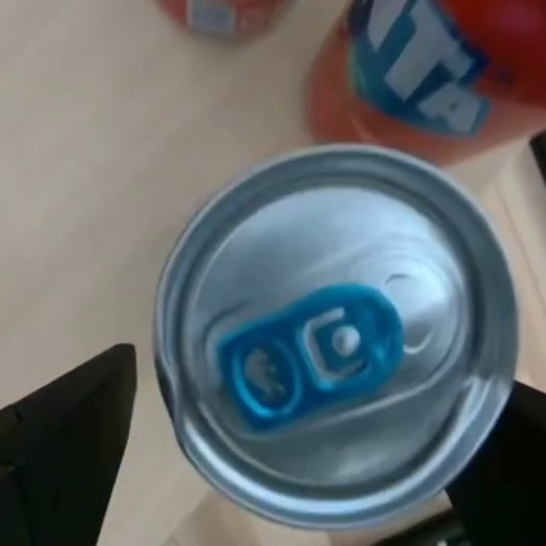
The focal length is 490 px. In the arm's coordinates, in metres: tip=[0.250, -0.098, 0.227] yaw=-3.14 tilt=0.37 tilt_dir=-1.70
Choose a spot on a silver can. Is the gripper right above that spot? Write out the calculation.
Silver can: pixel (285, 263)
Going straight down, the gripper lands at: (276, 359)
Gap right in the image ≈ -0.004 m
Gap up in the image ≈ 0.020 m
Image right, in the arm's axes = (cos(yaw), sin(yaw)) = (cos(-3.14), sin(-3.14)) = (-1.000, -0.002)
Image up, in the arm's axes = (-sin(yaw), cos(yaw)) = (0.002, -1.000)
Move = gap right × image right + gap up × image up = -0.004 × (-1.000, -0.002) + 0.020 × (0.002, -1.000) = (0.004, -0.020) m
Goal = tip + move = (0.250, -0.098) + (0.004, -0.020) = (0.254, -0.118) m
Distance to move = √(0.004² + (-0.020)²) = 0.02040 m
Lined up (within 0.02 m)? 0.02040 ≥ 0.02, so no
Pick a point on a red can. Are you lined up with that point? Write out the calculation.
Red can: pixel (448, 76)
Going straight down, the gripper lands at: (276, 359)
Gap right in the image ≈ 0.034 m
Gap up in the image ≈ 0.060 m
Image right, in the arm's axes = (cos(yaw), sin(yaw)) = (cos(-3.14), sin(-3.14)) = (-1.000, -0.002)
Image up, in the arm's axes = (-sin(yaw), cos(yaw)) = (0.002, -1.000)
Move = gap right × image right + gap up × image up = 0.034 × (-1.000, -0.002) + 0.060 × (0.002, -1.000) = (-0.034, -0.060) m
Goal = tip + move = (0.250, -0.098) + (-0.034, -0.060) = (0.216, -0.158) m
Distance to move = √((-0.034)² + (-0.060)²) = 0.069 m
Lined up (within 0.02 m)? 0.069 ≥ 0.02, so no
